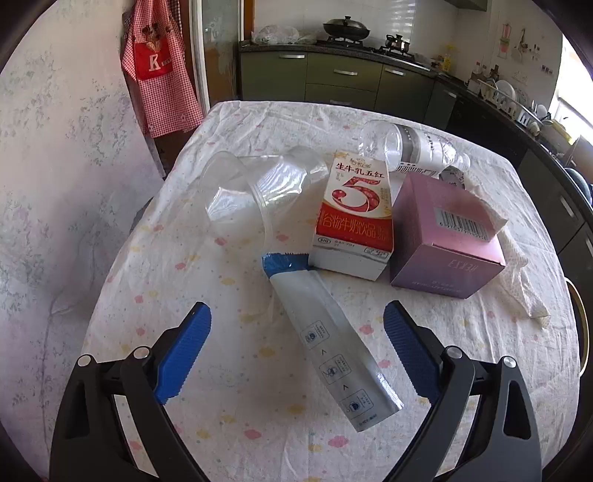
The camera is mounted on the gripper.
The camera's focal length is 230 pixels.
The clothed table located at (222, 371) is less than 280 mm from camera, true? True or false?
true
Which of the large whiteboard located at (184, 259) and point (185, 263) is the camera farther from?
I can't find the large whiteboard in this picture.
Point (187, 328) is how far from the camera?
84 mm
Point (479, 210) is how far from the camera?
136 mm
